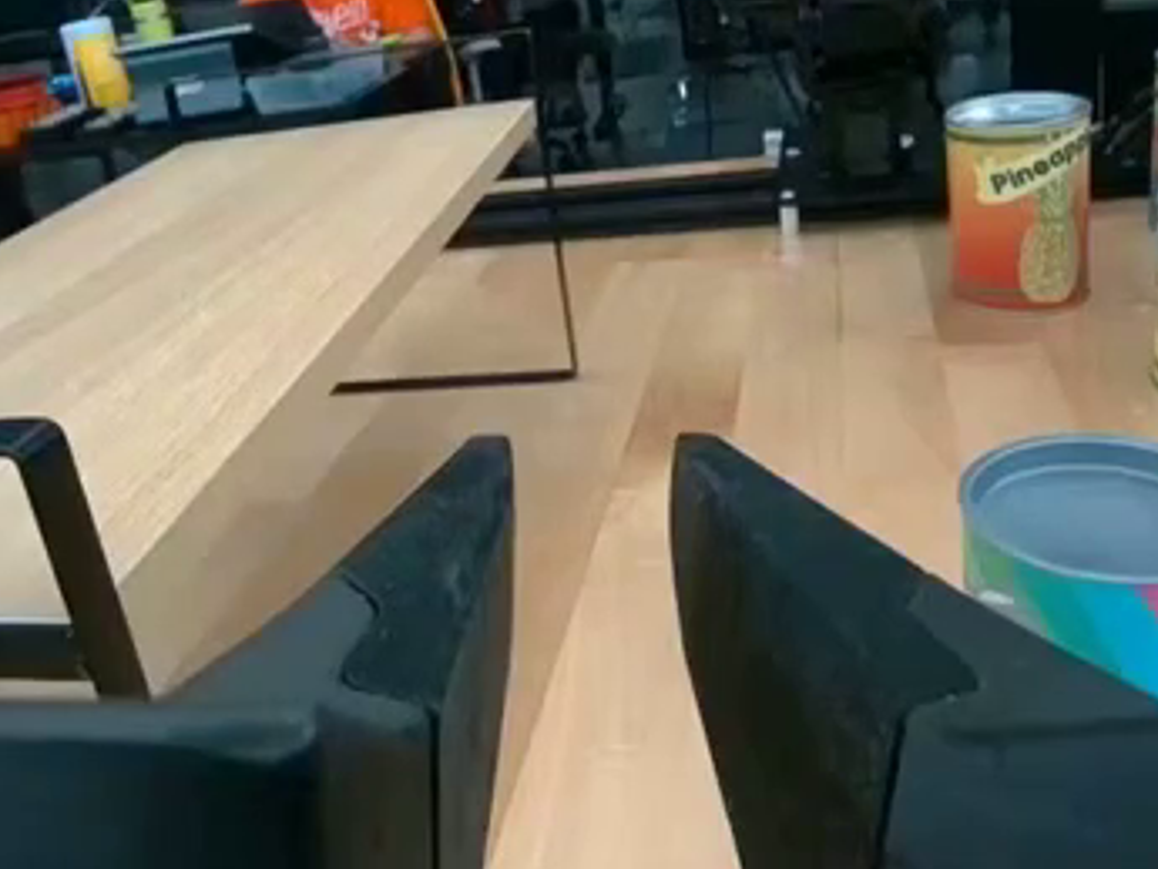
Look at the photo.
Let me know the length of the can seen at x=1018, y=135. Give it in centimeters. 10.5
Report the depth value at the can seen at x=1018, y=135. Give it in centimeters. 51.7
